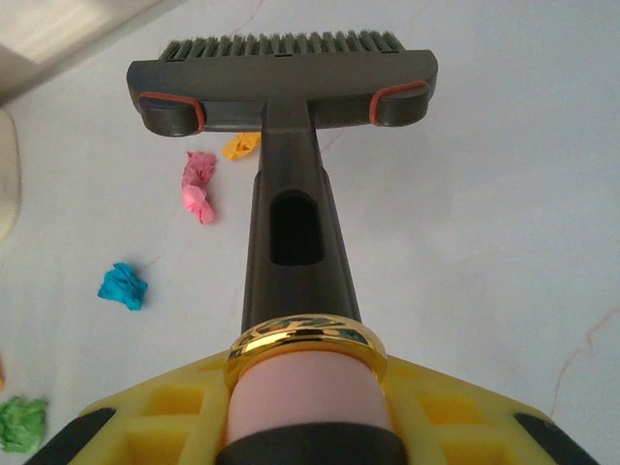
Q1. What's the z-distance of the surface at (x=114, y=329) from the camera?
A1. 41.9 cm

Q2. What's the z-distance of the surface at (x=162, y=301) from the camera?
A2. 39.8 cm

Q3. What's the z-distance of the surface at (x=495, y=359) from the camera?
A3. 27.7 cm

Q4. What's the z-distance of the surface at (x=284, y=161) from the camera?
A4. 11.3 cm

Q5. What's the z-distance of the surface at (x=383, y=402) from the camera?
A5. 6.3 cm

